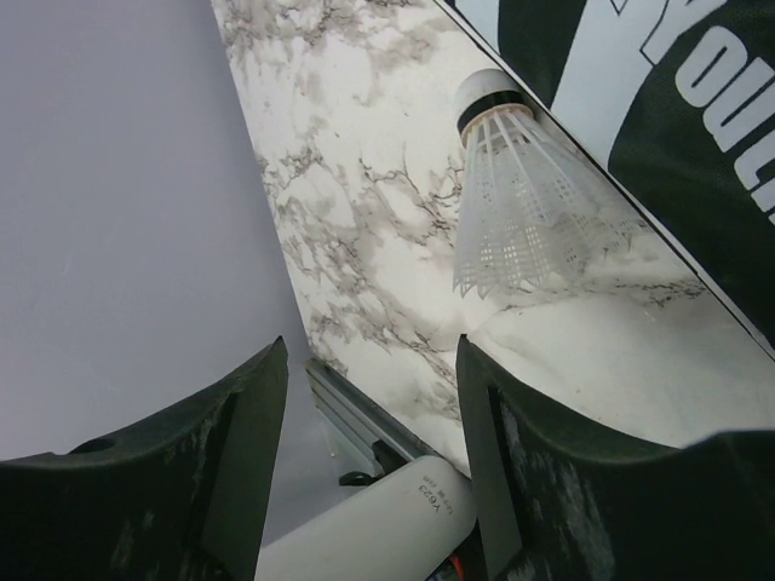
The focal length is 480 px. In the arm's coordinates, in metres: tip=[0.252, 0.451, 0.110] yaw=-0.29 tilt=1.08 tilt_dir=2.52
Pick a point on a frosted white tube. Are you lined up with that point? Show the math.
Frosted white tube: pixel (400, 527)
Where the gripper would land if lowered straight down: (576, 277)
Offset right in the picture: about -0.038 m
Offset up in the picture: about -0.184 m
Picture right, in the arm's axes = (cos(yaw), sin(yaw)) = (cos(-0.29), sin(-0.29)) = (0.958, -0.286)
Picture up, in the arm's axes = (-sin(yaw), cos(yaw)) = (0.286, 0.958)
Move = offset right * picture right + offset up * picture up = -0.038 * (0.958, -0.286) + (-0.184) * (0.286, 0.958) = (-0.089, -0.165) m
Target = tip + move = (0.252, 0.451) + (-0.089, -0.165) = (0.163, 0.286) m
Distance to move = sqrt((-0.089)^2 + (-0.165)^2) = 0.187 m
Lined up (within 0.02 m)? 0.187 >= 0.02, so no
